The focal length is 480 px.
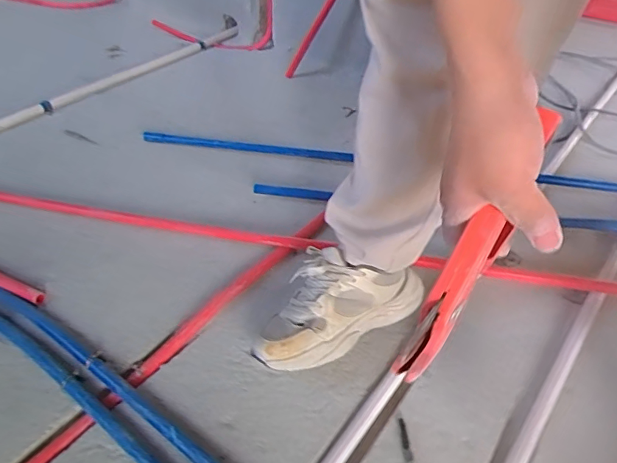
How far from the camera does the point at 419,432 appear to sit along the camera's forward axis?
2.030 ft

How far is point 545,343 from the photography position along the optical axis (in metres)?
0.726

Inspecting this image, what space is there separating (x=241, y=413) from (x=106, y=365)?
20.1 cm

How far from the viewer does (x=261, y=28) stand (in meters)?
1.593

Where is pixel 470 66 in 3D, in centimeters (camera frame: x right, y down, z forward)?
(10.2, -10.5, 31.0)

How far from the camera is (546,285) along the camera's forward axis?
0.815 meters

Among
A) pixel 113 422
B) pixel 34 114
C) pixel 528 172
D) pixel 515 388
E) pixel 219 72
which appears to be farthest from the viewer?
pixel 219 72

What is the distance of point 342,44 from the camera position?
60.13 inches

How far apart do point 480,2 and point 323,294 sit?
42.3cm

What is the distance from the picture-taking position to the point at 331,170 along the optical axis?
1.088 m

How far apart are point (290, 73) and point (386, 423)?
1077mm

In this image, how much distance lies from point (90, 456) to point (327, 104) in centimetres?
124.0

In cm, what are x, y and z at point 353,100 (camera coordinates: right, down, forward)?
(14.5, -42.3, 157.1)

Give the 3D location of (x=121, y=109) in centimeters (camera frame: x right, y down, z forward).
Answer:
(-50.9, -33.2, 129.4)

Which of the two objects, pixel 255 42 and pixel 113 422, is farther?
pixel 255 42

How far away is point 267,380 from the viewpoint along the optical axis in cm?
67.5

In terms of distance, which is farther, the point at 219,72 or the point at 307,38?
the point at 219,72

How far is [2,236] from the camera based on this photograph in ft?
2.862

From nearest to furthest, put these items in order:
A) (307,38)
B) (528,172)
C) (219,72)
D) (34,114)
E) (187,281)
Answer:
(528,172) → (187,281) → (34,114) → (307,38) → (219,72)

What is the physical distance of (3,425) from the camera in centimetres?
61.3

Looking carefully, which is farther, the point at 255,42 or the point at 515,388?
the point at 255,42

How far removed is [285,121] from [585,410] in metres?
1.173

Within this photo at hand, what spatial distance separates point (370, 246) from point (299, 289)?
0.138m
